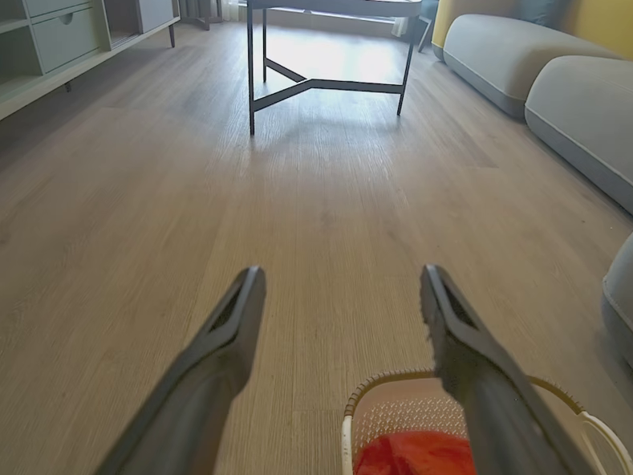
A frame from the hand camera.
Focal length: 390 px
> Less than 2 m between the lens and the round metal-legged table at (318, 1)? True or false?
True.
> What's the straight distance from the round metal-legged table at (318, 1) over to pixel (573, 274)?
Approximately 1.06 m.
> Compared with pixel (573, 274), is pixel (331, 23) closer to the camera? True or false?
False.
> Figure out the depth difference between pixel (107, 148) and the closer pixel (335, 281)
Approximately 0.44 m.
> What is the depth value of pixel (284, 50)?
Approximately 2.55 m.
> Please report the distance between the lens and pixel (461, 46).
Approximately 2.32 m.
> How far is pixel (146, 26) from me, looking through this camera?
Approximately 1.85 m.
